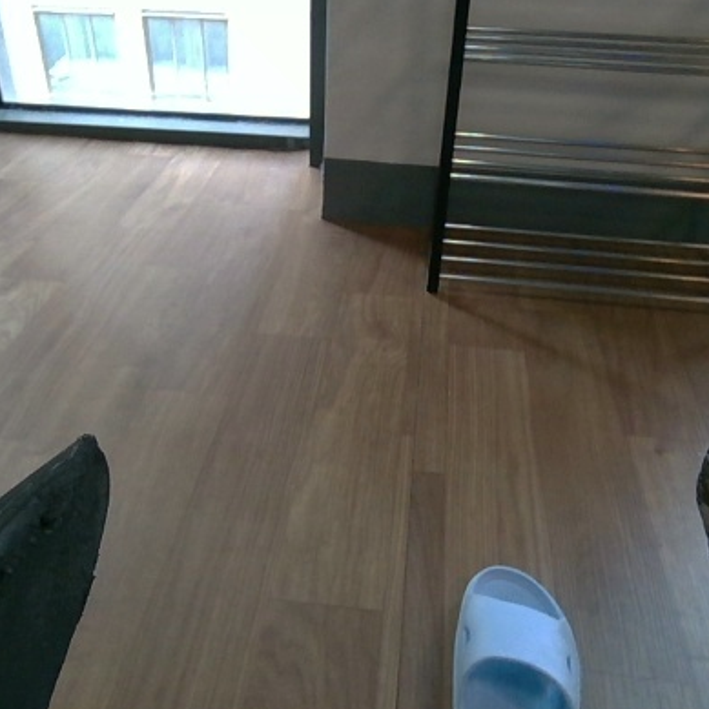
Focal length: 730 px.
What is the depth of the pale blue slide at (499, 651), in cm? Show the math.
Real span ≈ 9.7 cm
Edge pixels: (454, 651), (576, 651)
Apparent span = 576 − 454 = 122 px
Distance from the camera = focal length × real span / apparent span = 730 × 9.7 / 122 = 58.0 cm
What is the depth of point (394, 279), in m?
1.102
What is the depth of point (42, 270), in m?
1.141
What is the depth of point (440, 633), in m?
0.615
